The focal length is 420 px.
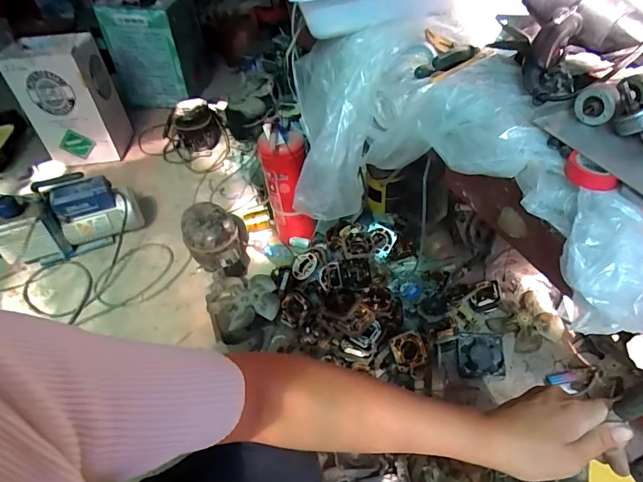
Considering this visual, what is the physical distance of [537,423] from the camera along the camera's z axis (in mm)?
342

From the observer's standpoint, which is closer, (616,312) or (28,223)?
(616,312)

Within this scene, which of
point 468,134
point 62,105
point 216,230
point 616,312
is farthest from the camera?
point 62,105

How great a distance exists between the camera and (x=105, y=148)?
1.660 meters

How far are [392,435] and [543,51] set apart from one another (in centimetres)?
50.9

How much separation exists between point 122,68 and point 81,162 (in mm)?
492

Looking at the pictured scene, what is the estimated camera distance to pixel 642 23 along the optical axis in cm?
52.2

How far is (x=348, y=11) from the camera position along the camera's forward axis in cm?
71.5

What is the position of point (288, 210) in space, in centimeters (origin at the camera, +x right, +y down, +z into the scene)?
(-9.7, -9.1, 126.7)

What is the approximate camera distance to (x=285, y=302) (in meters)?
1.122

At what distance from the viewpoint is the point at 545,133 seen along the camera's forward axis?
0.462 meters

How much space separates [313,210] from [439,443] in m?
0.507

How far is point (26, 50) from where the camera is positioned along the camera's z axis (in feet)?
4.783

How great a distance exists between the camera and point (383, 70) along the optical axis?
0.655 m

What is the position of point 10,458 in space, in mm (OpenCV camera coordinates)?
(-135, 96, 198)

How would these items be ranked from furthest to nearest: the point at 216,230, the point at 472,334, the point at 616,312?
the point at 216,230 → the point at 472,334 → the point at 616,312

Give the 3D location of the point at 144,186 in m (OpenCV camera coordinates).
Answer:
(-0.637, -0.199, 1.594)

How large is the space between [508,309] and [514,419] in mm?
824

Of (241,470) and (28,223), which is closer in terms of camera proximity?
(241,470)

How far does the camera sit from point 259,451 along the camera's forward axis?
0.475 m

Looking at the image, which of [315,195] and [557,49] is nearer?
[557,49]

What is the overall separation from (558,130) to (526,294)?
0.754m

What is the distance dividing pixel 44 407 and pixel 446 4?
79.7cm
